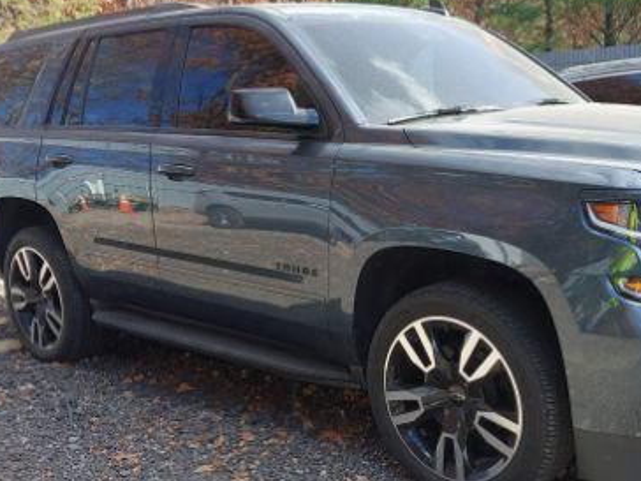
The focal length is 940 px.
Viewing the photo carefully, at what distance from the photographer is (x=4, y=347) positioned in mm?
6321

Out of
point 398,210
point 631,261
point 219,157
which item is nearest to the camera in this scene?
point 631,261

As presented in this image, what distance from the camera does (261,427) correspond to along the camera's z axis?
14.9 ft

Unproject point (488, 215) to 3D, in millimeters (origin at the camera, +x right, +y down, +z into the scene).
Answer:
(589, -86, 3286)

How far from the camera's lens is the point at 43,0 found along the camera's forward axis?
28508 millimetres

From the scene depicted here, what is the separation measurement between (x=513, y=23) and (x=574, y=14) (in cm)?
206

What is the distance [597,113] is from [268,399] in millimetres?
2240

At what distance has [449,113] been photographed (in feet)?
13.3

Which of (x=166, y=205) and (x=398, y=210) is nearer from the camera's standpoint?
(x=398, y=210)

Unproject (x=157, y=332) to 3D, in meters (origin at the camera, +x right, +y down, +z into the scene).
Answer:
(-0.83, 0.47, 4.86)

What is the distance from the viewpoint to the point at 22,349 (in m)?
6.27

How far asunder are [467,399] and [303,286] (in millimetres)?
898

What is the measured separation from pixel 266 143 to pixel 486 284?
1236 mm

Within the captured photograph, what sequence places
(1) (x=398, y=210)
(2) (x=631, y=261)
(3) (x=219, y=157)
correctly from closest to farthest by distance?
(2) (x=631, y=261), (1) (x=398, y=210), (3) (x=219, y=157)

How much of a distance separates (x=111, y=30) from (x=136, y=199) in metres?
1.09

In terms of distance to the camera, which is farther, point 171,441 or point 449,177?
point 171,441

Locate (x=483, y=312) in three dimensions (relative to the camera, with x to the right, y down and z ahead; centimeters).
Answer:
(58, 26, 334)

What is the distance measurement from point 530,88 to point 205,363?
8.45 ft

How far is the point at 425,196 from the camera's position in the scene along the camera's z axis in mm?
3491

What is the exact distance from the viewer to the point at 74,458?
4246 mm

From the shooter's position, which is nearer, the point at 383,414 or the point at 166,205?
the point at 383,414

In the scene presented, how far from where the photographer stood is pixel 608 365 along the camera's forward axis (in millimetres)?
3011

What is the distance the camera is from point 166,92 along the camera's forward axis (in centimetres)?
483
